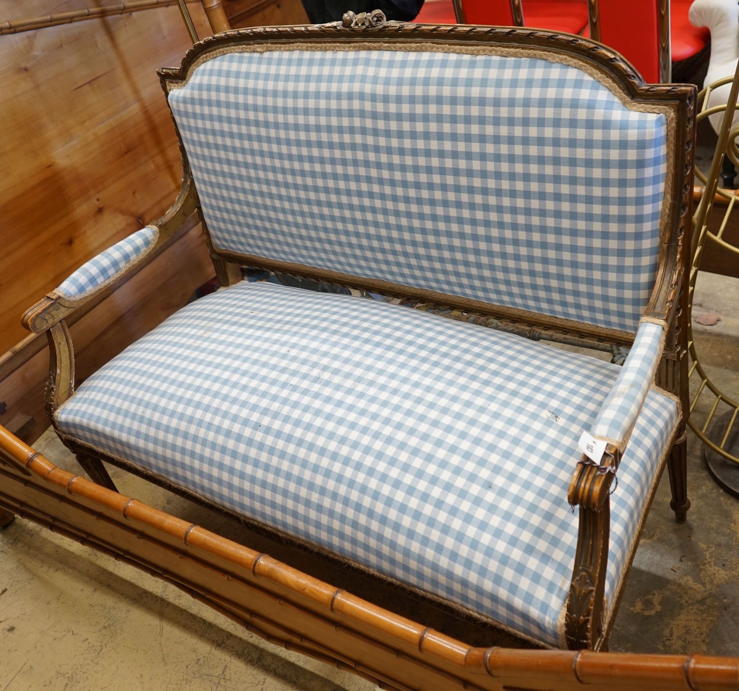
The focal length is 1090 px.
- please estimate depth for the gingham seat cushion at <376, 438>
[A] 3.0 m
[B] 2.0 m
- [B] 2.0 m
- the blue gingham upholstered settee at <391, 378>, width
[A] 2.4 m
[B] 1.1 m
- [B] 1.1 m
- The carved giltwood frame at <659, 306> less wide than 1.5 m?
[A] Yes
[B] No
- [A] Yes
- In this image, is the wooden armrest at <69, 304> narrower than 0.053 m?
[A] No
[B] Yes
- [A] No
